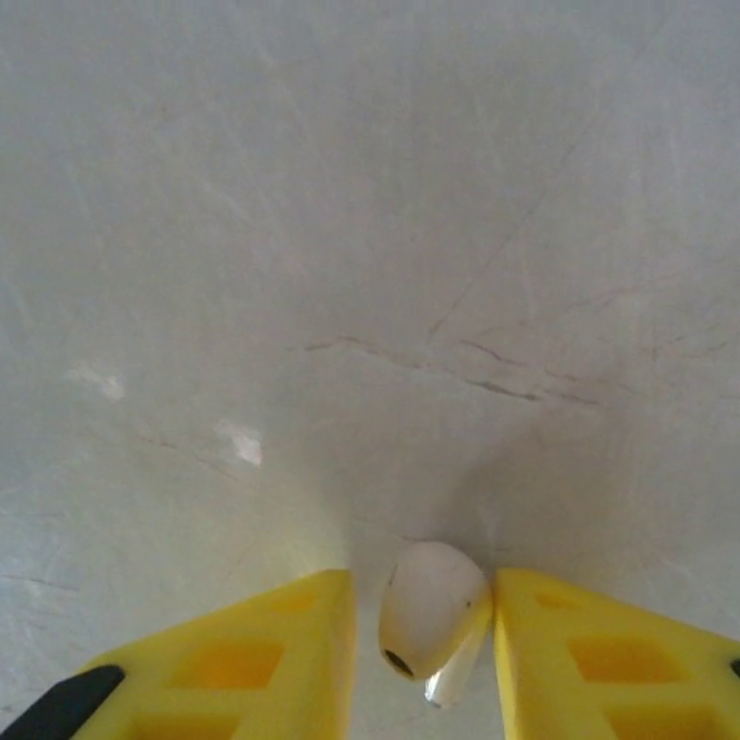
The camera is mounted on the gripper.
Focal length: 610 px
### How far from the tips of my gripper is the white earbud, in m?
0.009 metres

